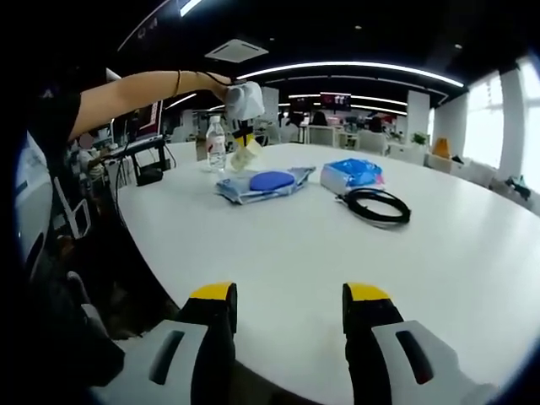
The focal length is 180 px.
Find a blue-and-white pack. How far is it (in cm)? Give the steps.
Pixel: (246, 180)
Edge pixels: (219, 192), (310, 174)
Apparent size = sqrt((310 - 219)^2 + (192 - 174)^2) = 93 px
Real size ≈ 20.8 cm
Distance = focal length * real size / apparent size = 180 * 20.8 / 93 = 40.3 cm
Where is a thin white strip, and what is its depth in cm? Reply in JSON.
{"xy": [312, 63], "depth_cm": 333.6}
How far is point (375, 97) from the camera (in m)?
4.675
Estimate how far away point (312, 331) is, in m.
0.117
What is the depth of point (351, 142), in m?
3.275
